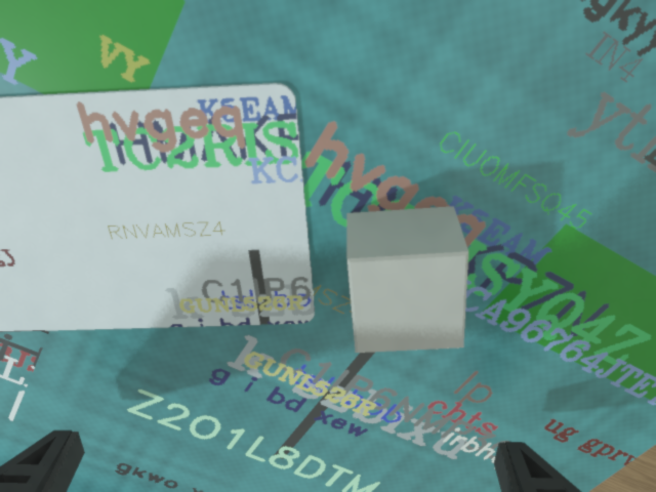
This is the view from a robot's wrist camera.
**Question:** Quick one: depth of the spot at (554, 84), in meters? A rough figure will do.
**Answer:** 0.10 meters

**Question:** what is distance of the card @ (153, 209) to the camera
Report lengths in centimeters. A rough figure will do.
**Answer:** 11 centimeters

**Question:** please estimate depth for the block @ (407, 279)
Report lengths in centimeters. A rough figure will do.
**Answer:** 10 centimeters

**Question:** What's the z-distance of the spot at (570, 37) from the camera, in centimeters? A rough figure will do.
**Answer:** 9 centimeters

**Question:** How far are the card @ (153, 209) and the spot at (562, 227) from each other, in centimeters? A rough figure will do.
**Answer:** 8 centimeters

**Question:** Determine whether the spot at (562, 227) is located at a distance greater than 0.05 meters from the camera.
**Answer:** Yep

